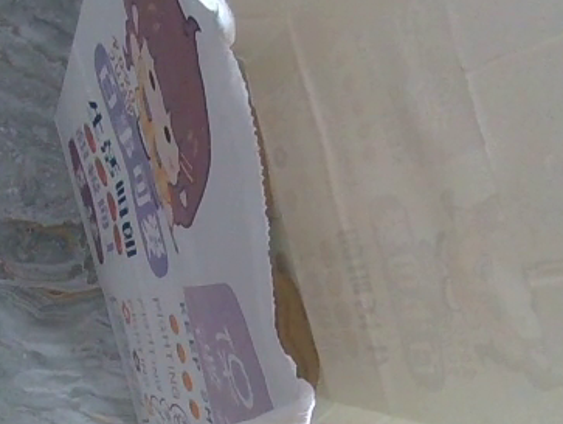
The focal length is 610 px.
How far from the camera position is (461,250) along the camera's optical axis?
26.3 centimetres

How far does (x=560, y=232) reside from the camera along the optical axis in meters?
0.217

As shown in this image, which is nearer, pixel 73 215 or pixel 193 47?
pixel 193 47

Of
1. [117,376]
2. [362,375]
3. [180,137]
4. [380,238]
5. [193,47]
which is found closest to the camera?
[193,47]

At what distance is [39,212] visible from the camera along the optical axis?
0.357 meters

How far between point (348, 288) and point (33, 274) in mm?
184

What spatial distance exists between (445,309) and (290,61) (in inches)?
5.91

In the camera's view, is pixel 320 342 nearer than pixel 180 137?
No

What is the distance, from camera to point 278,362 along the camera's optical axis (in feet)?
0.441

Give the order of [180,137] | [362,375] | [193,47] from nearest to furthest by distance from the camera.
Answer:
1. [193,47]
2. [180,137]
3. [362,375]

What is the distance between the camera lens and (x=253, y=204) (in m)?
0.131

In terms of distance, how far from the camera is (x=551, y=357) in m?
0.225

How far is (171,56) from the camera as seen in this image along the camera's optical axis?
157mm

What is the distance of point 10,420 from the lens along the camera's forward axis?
0.332 m

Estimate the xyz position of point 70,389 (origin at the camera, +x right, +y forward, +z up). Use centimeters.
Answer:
(-12.5, 34.9, -10.5)

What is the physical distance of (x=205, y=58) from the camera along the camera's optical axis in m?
0.136

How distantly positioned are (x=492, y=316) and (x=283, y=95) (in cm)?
16.6

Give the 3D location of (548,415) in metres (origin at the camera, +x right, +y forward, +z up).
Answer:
(0.099, 0.226, -0.076)

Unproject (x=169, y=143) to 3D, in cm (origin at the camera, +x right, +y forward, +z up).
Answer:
(-3.2, 17.3, 1.9)

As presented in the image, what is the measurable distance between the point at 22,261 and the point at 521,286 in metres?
0.269

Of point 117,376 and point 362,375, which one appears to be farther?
point 117,376

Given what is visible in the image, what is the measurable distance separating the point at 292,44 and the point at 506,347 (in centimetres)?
17.9

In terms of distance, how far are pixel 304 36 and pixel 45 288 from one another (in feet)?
0.672
